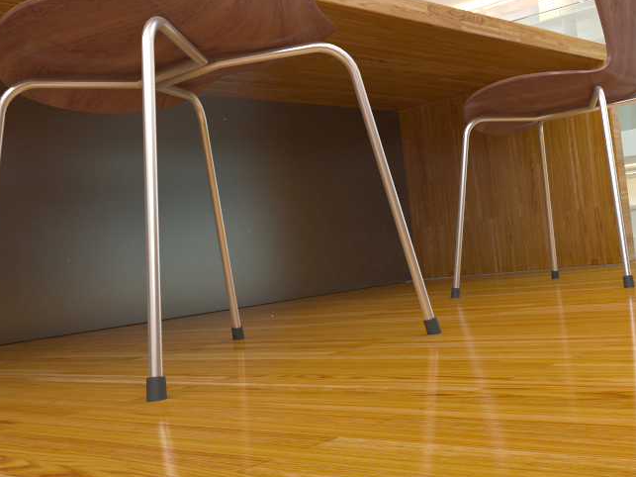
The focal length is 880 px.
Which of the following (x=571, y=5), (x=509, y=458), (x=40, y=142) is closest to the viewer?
(x=509, y=458)

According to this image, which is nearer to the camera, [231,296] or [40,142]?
[231,296]

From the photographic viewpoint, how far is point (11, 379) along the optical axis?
3.59 feet

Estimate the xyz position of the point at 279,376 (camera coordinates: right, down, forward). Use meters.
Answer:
(-0.04, 0.13, 0.83)

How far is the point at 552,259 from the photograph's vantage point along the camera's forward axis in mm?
2004

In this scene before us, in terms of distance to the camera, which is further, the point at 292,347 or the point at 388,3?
the point at 388,3

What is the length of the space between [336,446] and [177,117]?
1810 millimetres

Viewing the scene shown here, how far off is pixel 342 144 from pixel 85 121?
34.6 inches

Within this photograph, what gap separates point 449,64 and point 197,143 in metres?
0.67

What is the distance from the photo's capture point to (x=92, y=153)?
2.03m

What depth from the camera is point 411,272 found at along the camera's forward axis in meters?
1.06

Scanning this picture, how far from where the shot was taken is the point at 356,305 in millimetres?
1843

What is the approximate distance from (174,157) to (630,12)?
113 centimetres

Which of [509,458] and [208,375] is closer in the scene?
[509,458]

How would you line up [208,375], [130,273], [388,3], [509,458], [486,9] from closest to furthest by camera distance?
[509,458] < [208,375] < [388,3] < [130,273] < [486,9]

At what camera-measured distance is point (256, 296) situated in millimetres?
2350

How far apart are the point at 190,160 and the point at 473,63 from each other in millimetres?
763

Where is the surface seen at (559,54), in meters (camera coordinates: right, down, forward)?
(0.62, -0.47, 2.23)

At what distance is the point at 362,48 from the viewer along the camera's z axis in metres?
1.95

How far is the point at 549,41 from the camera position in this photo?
215cm

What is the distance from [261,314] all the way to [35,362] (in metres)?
0.67

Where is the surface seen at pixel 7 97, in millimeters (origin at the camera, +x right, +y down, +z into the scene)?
(-363, -165, 1037)

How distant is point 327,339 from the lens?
3.74 feet
